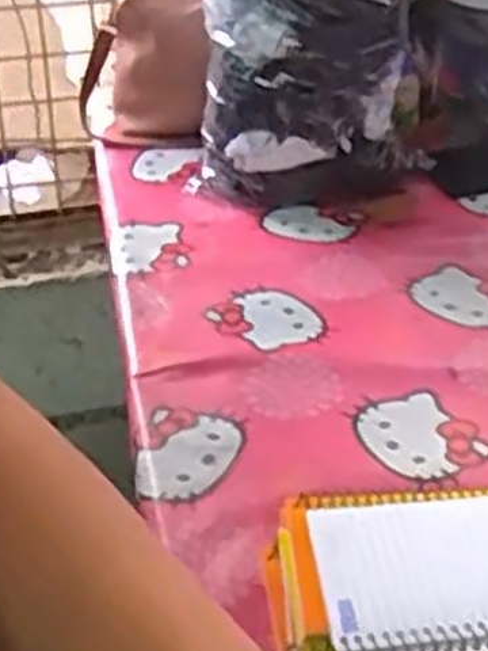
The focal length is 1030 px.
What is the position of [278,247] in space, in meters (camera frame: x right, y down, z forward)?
(0.029, -0.065, 0.861)

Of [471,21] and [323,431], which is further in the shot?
[471,21]

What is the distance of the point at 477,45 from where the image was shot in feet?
3.184

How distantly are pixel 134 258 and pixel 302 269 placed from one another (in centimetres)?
13.6

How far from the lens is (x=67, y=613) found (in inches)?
15.13

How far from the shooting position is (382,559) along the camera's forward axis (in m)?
0.517

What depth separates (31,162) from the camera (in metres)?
1.155

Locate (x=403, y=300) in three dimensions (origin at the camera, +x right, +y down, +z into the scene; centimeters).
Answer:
(12.2, -1.9, 78.9)

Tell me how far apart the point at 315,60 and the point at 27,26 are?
395mm

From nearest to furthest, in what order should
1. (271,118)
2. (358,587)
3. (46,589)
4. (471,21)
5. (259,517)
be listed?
(46,589), (358,587), (259,517), (271,118), (471,21)

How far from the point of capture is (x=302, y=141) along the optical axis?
0.848 m

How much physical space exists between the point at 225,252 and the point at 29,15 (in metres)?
0.389

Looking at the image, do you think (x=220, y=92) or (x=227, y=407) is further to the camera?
(x=220, y=92)

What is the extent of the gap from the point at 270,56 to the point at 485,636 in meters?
0.491

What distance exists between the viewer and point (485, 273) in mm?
814

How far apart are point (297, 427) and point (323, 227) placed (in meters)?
0.239

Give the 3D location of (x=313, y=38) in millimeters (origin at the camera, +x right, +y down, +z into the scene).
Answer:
(55, -226, 796)

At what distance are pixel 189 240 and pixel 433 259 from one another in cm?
20.5

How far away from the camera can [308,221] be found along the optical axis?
0.870 meters

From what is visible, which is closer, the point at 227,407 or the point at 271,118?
the point at 227,407

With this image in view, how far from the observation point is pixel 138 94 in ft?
3.270

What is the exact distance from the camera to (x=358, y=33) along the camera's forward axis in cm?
80.3

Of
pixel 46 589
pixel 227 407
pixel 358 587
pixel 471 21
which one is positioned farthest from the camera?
pixel 471 21
